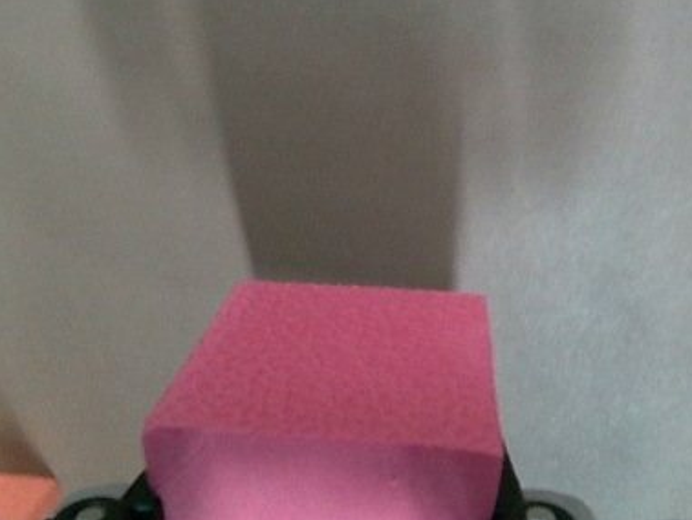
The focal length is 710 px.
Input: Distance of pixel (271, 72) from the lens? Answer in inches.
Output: Somewhere near 7.9 inches.
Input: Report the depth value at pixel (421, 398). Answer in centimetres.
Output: It's about 12.7 centimetres away.
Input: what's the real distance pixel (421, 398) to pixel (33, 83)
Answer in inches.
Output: It comes to 6.3 inches.
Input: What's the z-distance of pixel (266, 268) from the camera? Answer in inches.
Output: Its depth is about 8.9 inches.
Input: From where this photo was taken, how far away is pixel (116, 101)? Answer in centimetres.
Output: 21.3 centimetres, roughly.
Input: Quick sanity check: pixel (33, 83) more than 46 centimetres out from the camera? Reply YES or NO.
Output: NO
